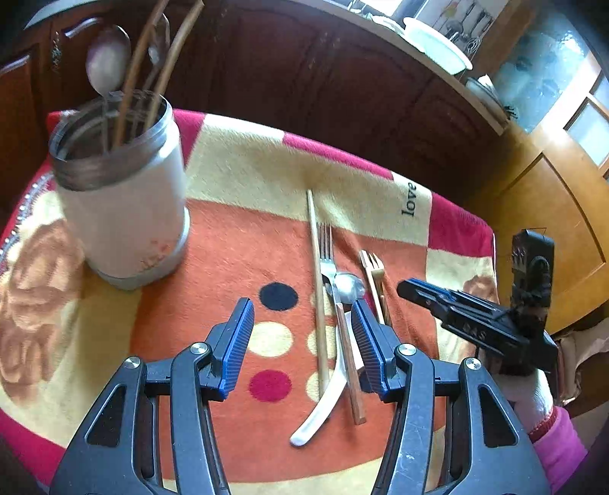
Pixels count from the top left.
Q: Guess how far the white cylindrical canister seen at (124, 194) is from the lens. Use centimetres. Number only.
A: 9.5
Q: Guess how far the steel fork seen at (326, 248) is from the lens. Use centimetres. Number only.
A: 25.8
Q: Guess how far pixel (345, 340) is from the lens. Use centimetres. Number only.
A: 20.2
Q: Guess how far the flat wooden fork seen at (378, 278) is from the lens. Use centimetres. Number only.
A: 26.4
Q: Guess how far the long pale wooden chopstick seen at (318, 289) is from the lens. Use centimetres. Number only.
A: 22.8
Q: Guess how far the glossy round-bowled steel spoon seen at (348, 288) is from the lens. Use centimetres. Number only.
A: 23.9
